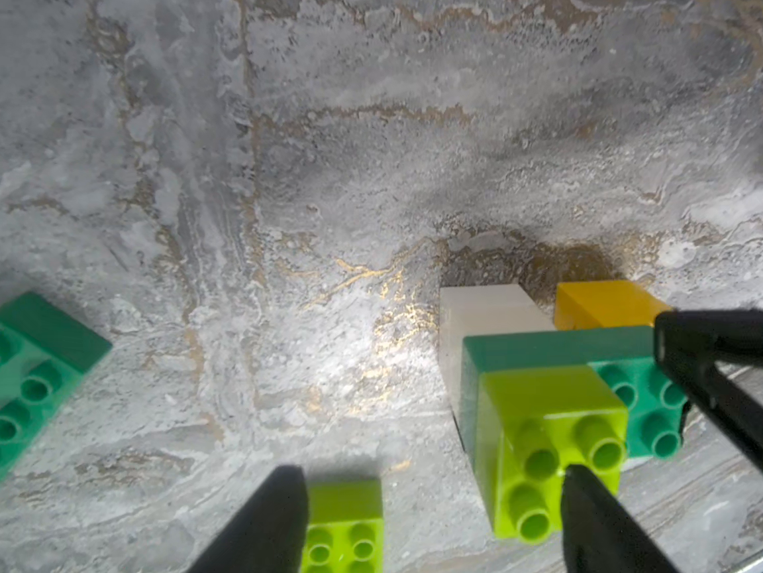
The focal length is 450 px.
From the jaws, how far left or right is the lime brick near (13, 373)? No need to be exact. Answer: In the left-right direction, the lime brick near (13, 373) is displaced from the claw by 13 cm to the left.
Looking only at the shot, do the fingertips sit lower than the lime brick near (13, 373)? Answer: Yes.
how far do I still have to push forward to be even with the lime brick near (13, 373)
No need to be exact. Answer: The approach depth from the fingertips to the lime brick near (13, 373) is about 4 cm.
